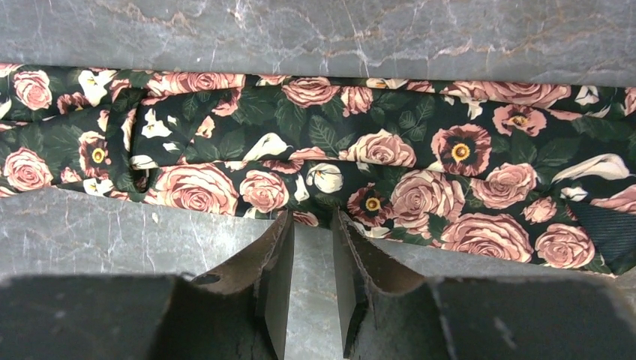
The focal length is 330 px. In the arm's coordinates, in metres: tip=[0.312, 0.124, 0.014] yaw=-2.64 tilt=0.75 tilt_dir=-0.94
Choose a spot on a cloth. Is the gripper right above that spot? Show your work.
Cloth: at (454, 163)
Spot straight below the gripper: (313, 216)
Error right in the picture ~ 0.060 m
Error up in the picture ~ 0.026 m
Picture right, in the arm's axes = (cos(yaw), sin(yaw)) = (cos(-2.64), sin(-2.64)) = (-0.877, -0.481)
Picture up, in the arm's axes = (-sin(yaw), cos(yaw)) = (0.481, -0.877)
Move = error right * picture right + error up * picture up = 0.060 * (-0.877, -0.481) + 0.026 * (0.481, -0.877) = (-0.040, -0.052) m
Goal = tip + move = (0.312, 0.124) + (-0.040, -0.052) = (0.272, 0.072) m
Length of the move = sqrt((-0.040)**2 + (-0.052)**2) = 0.066 m
Lined up (within 0.02 m)? 0.066 >= 0.02, so no
